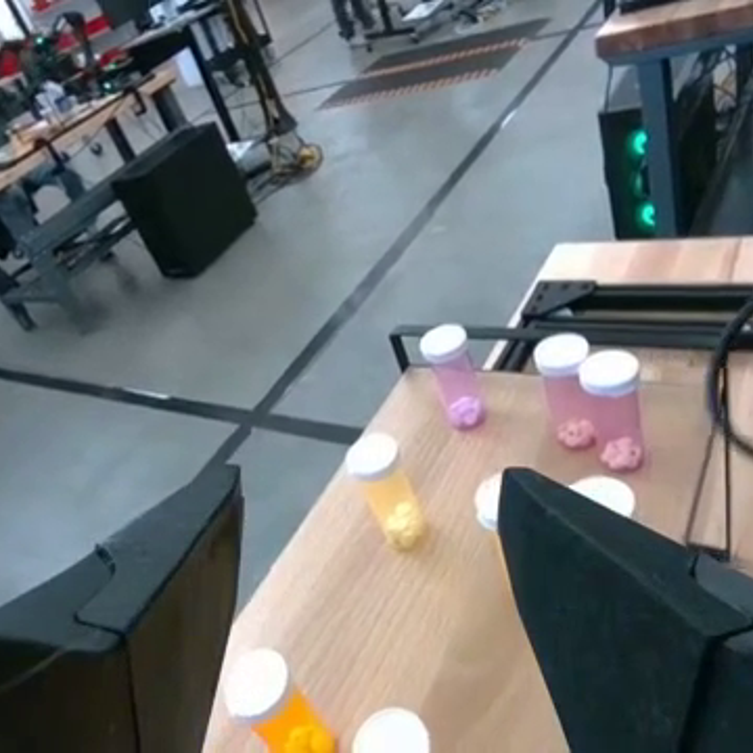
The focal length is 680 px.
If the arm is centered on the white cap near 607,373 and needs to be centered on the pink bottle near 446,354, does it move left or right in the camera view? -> left
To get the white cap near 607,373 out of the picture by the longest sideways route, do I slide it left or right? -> left
